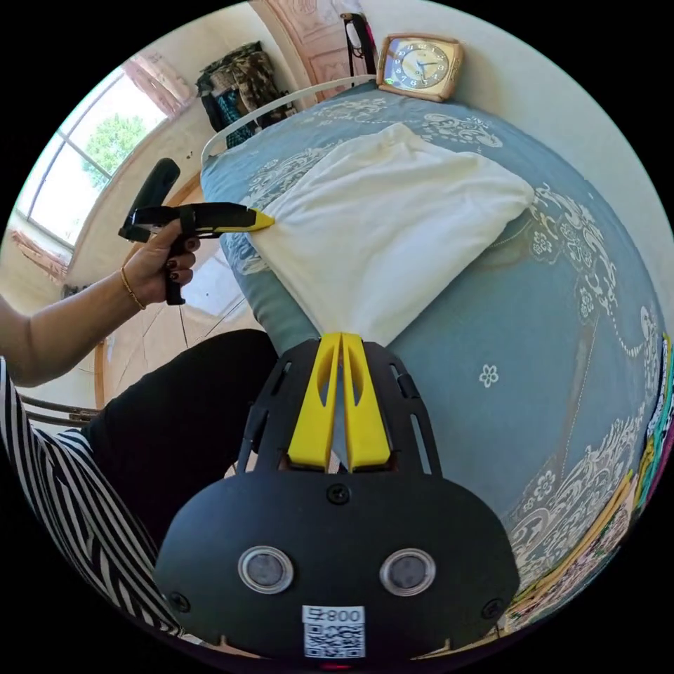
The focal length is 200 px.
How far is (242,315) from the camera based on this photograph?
1.077 metres

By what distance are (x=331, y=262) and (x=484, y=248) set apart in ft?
0.715

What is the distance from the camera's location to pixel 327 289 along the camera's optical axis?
239 millimetres

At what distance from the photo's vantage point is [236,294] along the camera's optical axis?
1.128 m

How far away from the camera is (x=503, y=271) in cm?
20.5

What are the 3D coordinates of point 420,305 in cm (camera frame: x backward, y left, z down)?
(-21.4, -9.9, -4.2)

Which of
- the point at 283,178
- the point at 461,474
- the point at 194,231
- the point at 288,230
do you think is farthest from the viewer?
the point at 283,178

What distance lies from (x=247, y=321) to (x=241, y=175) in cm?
77.8

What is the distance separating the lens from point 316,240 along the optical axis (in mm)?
254

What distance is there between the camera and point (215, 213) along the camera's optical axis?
21.4 cm

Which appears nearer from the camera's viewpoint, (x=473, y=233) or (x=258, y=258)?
(x=473, y=233)

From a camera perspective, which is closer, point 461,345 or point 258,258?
point 461,345

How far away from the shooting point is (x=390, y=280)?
0.221 m

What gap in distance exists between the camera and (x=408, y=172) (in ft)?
0.784

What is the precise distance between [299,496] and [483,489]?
254 mm

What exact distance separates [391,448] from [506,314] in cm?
25.0

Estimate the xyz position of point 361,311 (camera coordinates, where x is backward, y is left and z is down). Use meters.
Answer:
(-0.222, -0.030, -0.035)

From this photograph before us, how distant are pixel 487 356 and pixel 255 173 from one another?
2.162ft

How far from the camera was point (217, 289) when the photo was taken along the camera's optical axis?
1.193 m

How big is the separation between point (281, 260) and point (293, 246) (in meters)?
0.027

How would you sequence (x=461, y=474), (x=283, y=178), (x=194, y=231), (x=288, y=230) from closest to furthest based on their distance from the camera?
1. (x=461, y=474)
2. (x=194, y=231)
3. (x=288, y=230)
4. (x=283, y=178)

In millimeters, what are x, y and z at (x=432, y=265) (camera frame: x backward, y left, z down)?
(-215, -120, -93)

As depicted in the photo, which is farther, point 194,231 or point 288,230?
point 288,230
